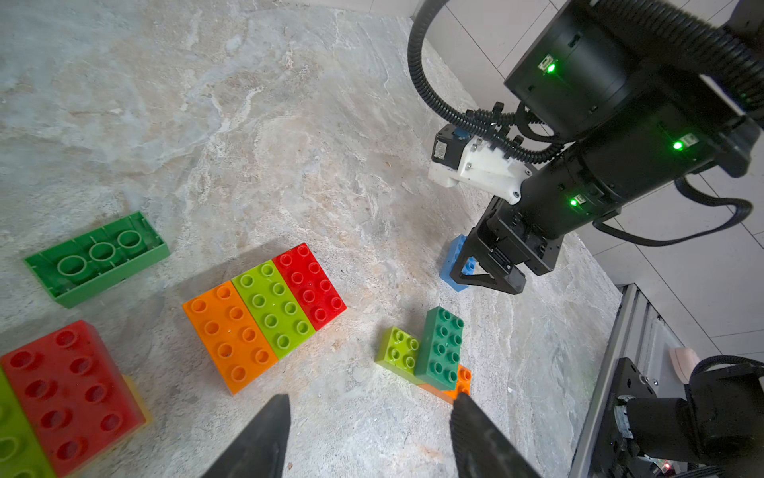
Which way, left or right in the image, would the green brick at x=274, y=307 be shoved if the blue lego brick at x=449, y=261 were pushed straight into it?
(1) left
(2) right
(1) left
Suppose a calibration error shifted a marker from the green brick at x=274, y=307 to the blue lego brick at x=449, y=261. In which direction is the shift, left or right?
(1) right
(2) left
(1) right
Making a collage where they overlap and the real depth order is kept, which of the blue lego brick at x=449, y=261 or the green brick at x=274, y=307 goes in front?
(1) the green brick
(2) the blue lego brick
(1) the green brick
